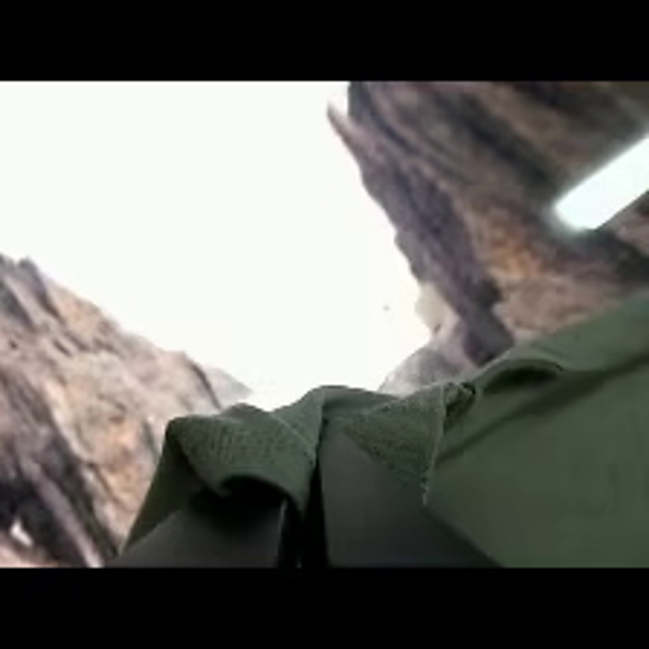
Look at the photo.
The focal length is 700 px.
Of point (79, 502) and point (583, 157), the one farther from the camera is point (583, 157).
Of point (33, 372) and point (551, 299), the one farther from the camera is point (551, 299).
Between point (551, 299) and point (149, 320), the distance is thirty-five centimetres.
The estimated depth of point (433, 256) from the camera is sixty-two centimetres.
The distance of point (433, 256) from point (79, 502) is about thirty-six centimetres.
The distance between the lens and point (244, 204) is sixty-one centimetres.
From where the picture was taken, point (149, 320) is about fifty-six centimetres away.
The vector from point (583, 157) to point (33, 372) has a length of fifty-five centimetres.
